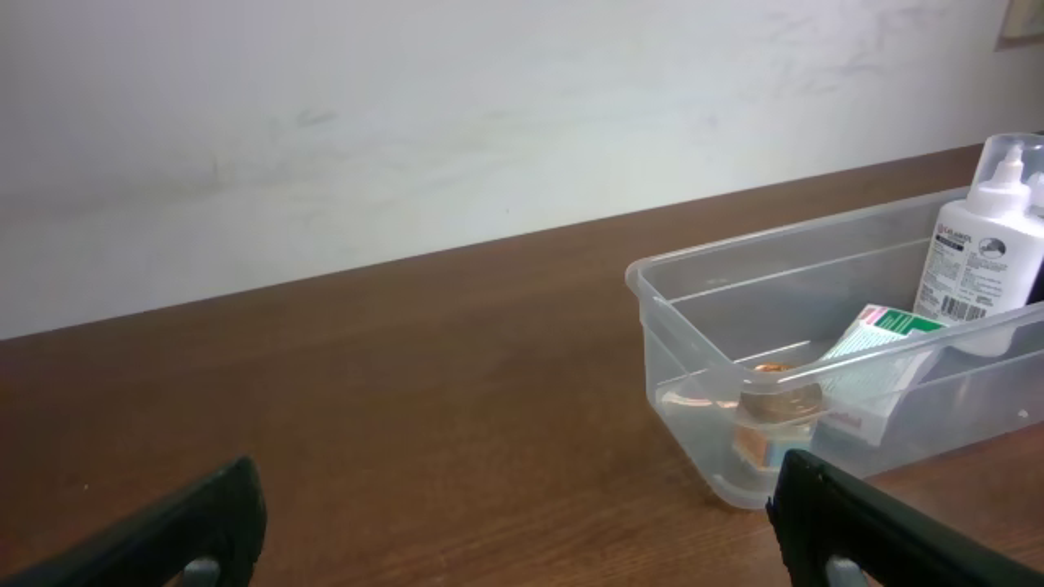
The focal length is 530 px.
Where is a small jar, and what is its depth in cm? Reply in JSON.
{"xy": [777, 416], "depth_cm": 24.0}
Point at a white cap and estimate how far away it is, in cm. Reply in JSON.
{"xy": [999, 196], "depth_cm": 32.3}
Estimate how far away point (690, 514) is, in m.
0.29
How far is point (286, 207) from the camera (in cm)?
56.7
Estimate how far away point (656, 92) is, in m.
0.61
